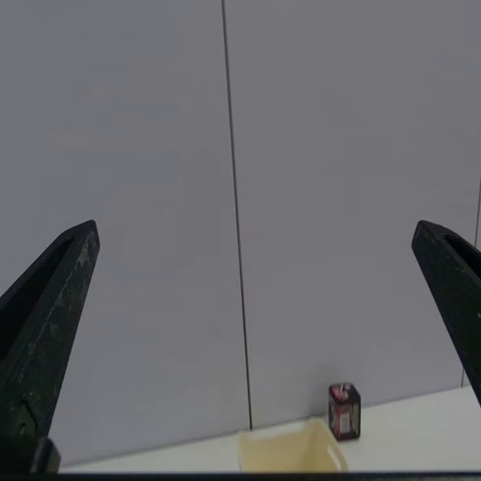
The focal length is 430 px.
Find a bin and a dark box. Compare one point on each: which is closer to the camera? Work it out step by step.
Bin: pixel (290, 449), depth: about 55.9 cm
Dark box: pixel (345, 411), depth: about 65.6 cm
Depths: 55.9 < 65.6
Closer: bin
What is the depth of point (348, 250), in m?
0.658
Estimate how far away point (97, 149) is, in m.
0.550
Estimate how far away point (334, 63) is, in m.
0.573
